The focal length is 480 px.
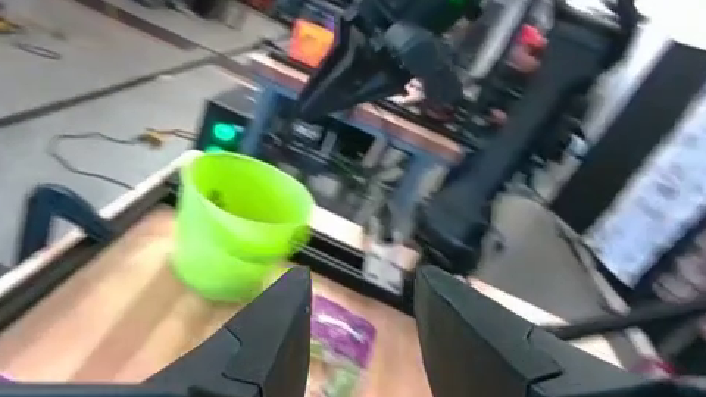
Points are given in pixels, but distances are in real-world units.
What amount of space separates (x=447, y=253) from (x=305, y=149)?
2.113 meters

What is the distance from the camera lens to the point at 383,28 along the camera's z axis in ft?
1.172

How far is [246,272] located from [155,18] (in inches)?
209.54

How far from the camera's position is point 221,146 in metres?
2.201

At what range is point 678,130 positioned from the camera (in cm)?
350.5

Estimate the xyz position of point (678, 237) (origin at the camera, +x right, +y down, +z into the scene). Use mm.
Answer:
(2140, 258, 3236)

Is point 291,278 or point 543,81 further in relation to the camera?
point 543,81

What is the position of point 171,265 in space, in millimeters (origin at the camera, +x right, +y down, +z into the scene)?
(-202, 74, 516)

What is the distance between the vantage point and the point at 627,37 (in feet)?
1.697

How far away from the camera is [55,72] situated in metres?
2.921

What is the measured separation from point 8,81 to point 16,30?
946 mm

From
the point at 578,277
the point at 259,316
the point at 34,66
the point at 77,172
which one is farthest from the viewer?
the point at 578,277

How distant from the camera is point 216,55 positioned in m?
4.741

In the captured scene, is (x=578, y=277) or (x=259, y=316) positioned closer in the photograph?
(x=259, y=316)

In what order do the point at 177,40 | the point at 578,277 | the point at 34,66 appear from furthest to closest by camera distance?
the point at 177,40
the point at 578,277
the point at 34,66

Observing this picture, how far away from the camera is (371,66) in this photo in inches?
13.82

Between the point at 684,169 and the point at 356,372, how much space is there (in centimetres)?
366.5

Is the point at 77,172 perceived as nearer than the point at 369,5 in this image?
No

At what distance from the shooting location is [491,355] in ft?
0.228

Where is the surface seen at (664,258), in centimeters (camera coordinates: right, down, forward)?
(208.7, 40.2, 329.8)

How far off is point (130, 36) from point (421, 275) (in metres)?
4.775

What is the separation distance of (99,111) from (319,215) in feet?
8.194

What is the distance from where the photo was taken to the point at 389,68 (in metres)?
0.350
